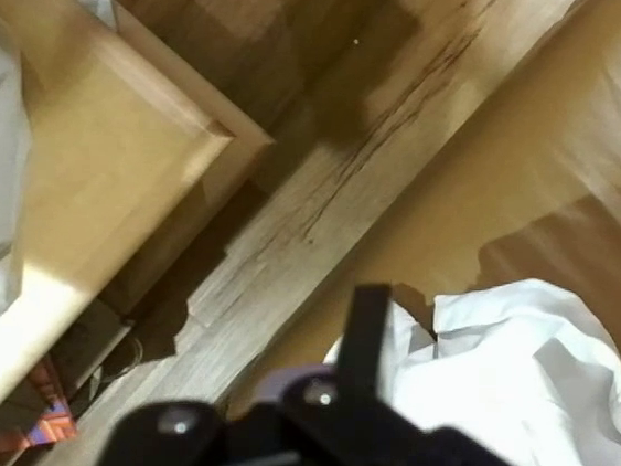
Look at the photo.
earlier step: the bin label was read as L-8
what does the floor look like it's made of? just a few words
wood or wood-look planks

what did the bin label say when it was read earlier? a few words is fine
L-8

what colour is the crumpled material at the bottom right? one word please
white

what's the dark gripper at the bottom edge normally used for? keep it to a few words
grasping and holding things

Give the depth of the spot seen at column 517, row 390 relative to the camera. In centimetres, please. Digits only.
53.1

